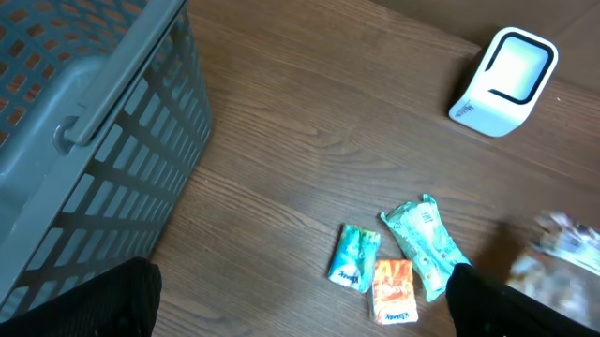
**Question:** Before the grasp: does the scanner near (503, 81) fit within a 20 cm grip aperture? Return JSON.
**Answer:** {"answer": true}

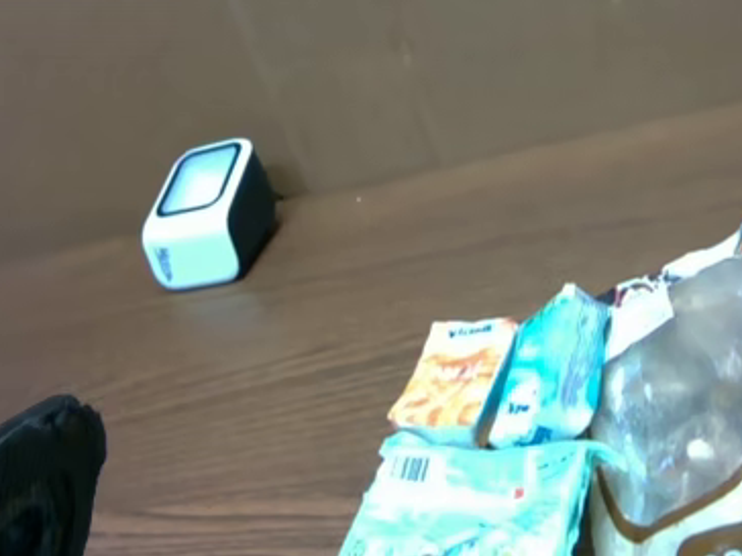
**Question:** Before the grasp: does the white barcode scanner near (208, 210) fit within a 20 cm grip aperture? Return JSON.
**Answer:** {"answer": true}

